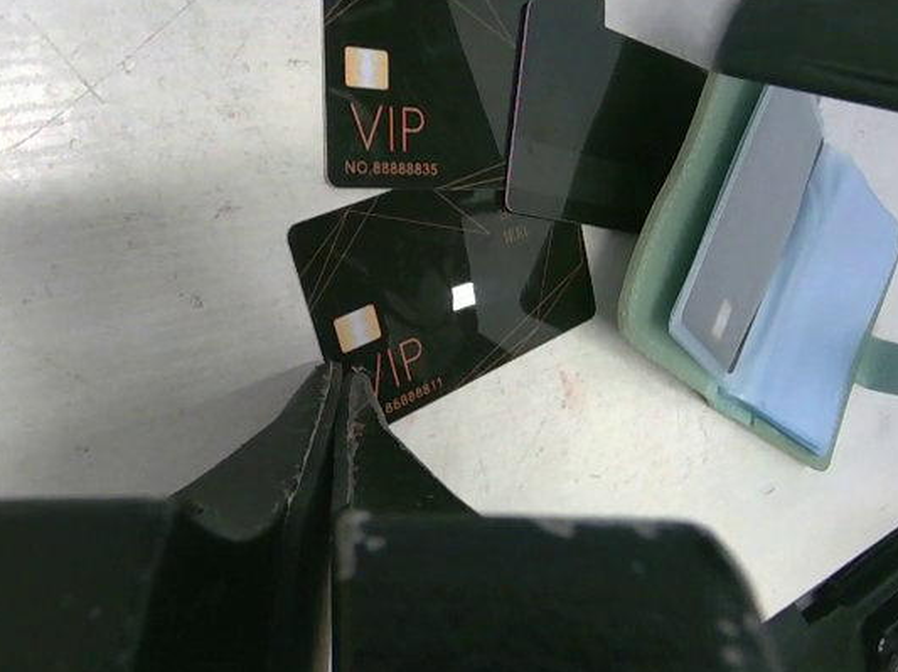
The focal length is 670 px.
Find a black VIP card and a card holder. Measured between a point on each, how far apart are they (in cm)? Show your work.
Black VIP card: at (430, 288), depth ≈ 16.3 cm
Card holder: at (671, 238), depth ≈ 17.6 cm
Difference across the image ≈ 6.7 cm
Depth difference = 17.6 - 16.3 = 1.3 cm
Straight-line distance = √(difference across the image² + depth difference²) = √(6.7² + 1.3²) = 6.8 cm
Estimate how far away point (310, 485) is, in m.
0.08
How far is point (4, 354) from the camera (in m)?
0.12
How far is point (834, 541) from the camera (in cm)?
28.0
